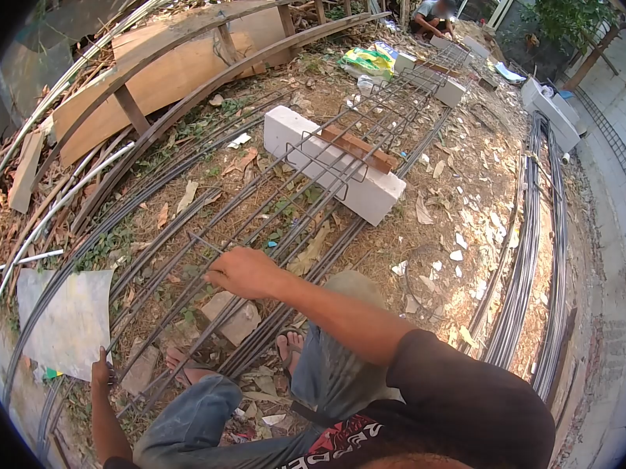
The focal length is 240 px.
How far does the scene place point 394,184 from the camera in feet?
2.534

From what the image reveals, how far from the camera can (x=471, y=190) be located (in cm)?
112.4

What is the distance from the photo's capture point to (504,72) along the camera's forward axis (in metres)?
2.269

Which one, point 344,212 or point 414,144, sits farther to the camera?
point 414,144

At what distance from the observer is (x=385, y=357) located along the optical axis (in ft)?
1.091

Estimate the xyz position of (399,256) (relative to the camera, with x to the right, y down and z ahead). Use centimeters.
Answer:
(33.6, 8.9, 90.2)

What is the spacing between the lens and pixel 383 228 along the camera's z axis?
0.939 metres

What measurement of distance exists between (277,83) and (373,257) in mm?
1074

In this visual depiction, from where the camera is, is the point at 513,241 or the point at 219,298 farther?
the point at 513,241

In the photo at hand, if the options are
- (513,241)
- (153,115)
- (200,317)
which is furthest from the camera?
(513,241)

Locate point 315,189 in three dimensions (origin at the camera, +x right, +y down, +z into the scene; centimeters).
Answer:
(0.8, -17.9, 95.4)

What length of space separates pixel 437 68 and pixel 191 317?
6.507 feet

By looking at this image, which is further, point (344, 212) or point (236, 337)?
point (344, 212)

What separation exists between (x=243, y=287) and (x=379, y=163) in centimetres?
59.0

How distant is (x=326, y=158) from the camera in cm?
77.2

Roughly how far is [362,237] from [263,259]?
0.593 m

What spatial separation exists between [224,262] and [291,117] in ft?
2.217

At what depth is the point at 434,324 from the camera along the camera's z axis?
0.823 metres

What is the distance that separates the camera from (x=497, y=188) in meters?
1.185

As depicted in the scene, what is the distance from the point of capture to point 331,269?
848mm

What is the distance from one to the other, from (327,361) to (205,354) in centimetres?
44.0

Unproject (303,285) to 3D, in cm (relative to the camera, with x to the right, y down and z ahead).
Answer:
(-1.5, 7.6, 35.6)

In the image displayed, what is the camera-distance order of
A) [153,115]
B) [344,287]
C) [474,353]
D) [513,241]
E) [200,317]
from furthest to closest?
1. [513,241]
2. [153,115]
3. [474,353]
4. [200,317]
5. [344,287]
